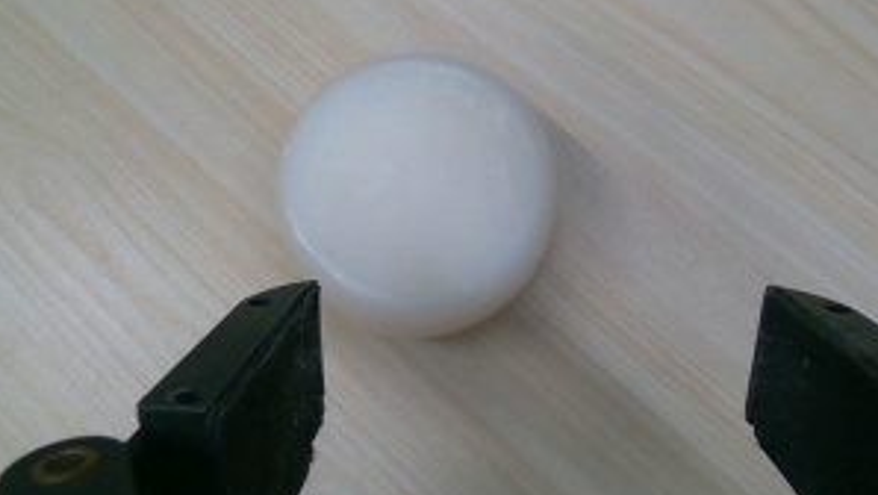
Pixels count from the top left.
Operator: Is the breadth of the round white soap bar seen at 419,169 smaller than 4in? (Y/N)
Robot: Y
